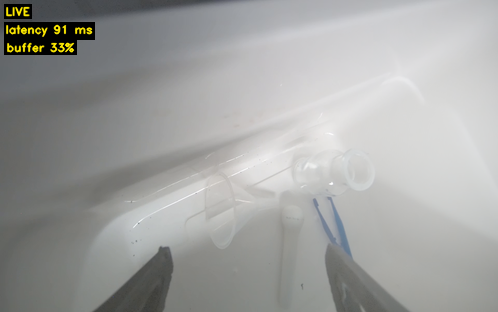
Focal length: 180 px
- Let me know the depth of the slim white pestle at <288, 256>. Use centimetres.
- Approximately 20.0 cm
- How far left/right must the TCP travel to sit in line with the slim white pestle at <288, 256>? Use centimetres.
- Right: 4.6 cm
